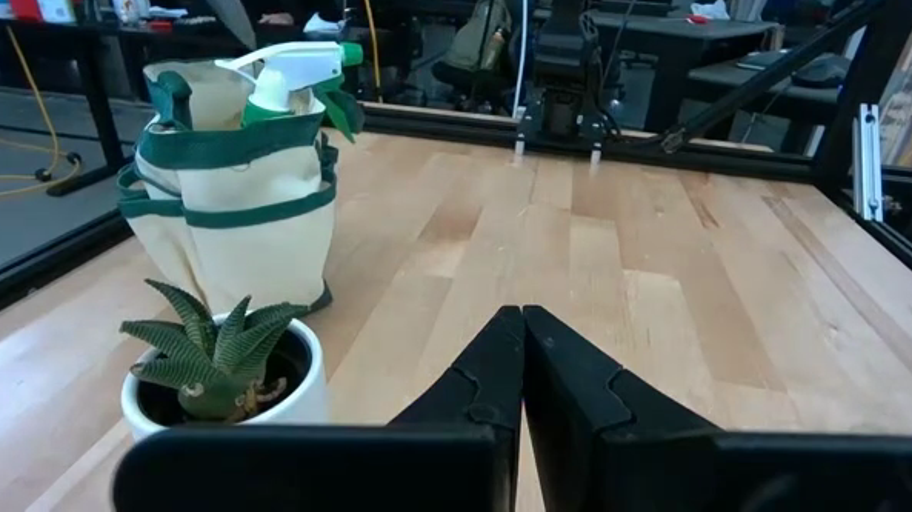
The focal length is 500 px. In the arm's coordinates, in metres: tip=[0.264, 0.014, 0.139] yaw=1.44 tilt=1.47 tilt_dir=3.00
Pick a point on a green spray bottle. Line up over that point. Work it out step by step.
Green spray bottle: at (289, 76)
Spot straight below the gripper: below the picture
Error right in the picture ~ -0.135 m
Error up in the picture ~ 0.263 m
Picture right, in the arm's axes = (cos(yaw), sin(yaw)) = (cos(1.44), sin(1.44)) = (0.130, 0.991)
Picture up, in the arm's axes = (-sin(yaw), cos(yaw)) = (-0.991, 0.130)
Move = error right * picture right + error up * picture up = -0.135 * (0.130, 0.991) + 0.263 * (-0.991, 0.130) = (-0.278, -0.100) m
New position = tip + move = (0.264, 0.014) + (-0.278, -0.100) = (-0.014, -0.086) m
Distance to move = sqrt((-0.278)**2 + (-0.100)**2) = 0.295 m
Lined up already (within 0.02 m)? 0.295 >= 0.02, so no
